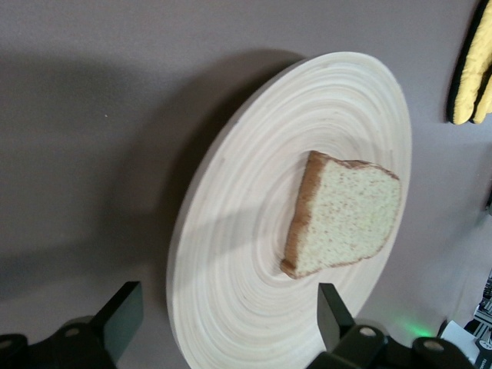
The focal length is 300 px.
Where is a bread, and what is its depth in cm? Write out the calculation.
Location: (347, 204)
Edge pixels: (332, 266), (358, 161)
Apparent size = √((358 - 332)² + (266 - 161)²) = 108 px
Physical size ≈ 10.9 cm
Depth = focal length · physical size / apparent size = 300 · 10.9 / 108 = 30.3 cm
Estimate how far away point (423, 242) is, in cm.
60.4
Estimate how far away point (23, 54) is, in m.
0.14
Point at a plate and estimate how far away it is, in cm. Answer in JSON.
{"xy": [240, 314], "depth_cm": 24.9}
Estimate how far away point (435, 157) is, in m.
0.52
